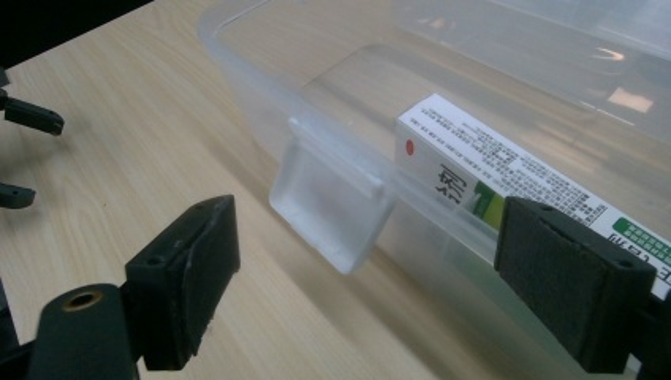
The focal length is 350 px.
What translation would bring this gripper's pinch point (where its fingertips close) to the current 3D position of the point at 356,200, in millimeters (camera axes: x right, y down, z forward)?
(1, -2, 47)

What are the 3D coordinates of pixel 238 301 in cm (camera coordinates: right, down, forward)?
(-6.3, 7.3, 22.3)

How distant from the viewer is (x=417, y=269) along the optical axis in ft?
0.68

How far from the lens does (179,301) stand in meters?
0.07

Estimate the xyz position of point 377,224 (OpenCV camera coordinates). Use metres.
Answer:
(0.019, 0.016, 0.157)

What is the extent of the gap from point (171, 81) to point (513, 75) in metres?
0.34

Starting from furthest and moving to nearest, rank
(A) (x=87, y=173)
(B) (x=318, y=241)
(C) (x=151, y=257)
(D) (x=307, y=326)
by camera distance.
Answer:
(A) (x=87, y=173) > (D) (x=307, y=326) > (B) (x=318, y=241) > (C) (x=151, y=257)

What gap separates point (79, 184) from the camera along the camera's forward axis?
0.30 metres

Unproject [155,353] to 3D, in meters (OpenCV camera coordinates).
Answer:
(-0.035, 0.032, 0.067)

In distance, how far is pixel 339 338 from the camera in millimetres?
204

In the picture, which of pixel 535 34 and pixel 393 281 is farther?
pixel 535 34

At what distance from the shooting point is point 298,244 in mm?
242

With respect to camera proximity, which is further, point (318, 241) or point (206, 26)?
point (206, 26)

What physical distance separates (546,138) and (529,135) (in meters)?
0.01

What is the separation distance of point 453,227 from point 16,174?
1.268ft

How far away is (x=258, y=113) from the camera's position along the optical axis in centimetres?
25.6

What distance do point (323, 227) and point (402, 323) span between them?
80mm

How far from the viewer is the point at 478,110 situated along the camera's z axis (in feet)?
0.96

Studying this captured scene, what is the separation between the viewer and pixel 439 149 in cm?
15.4

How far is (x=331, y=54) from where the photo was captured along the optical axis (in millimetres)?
350

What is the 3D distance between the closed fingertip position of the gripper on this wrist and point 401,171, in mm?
40

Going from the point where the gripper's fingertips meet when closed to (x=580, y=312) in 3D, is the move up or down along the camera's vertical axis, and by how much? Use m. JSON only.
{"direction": "down", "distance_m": 0.018}

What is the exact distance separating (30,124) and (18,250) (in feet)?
0.39

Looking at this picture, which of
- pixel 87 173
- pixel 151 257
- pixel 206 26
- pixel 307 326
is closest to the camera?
pixel 151 257

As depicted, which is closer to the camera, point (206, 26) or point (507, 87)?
point (206, 26)

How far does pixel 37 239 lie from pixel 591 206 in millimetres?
364

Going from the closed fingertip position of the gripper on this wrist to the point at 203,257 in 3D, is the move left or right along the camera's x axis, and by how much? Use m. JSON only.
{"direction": "left", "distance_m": 0.038}
